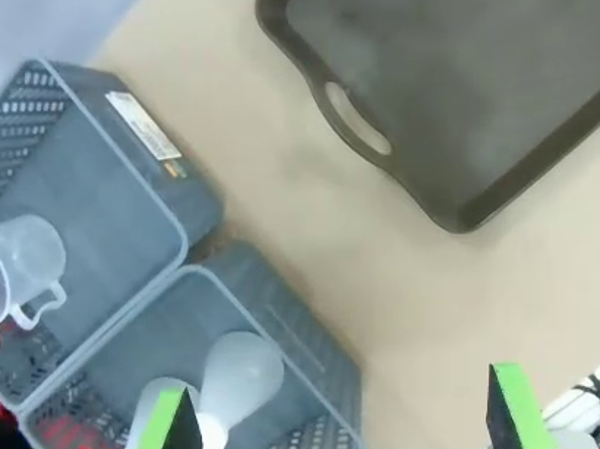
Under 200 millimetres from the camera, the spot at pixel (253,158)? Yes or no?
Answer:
No
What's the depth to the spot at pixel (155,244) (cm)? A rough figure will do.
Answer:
Looks like 54 centimetres.
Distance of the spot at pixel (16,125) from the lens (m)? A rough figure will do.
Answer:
Close to 0.47 metres.
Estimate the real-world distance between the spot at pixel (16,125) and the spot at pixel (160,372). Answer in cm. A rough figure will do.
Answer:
approx 31 centimetres
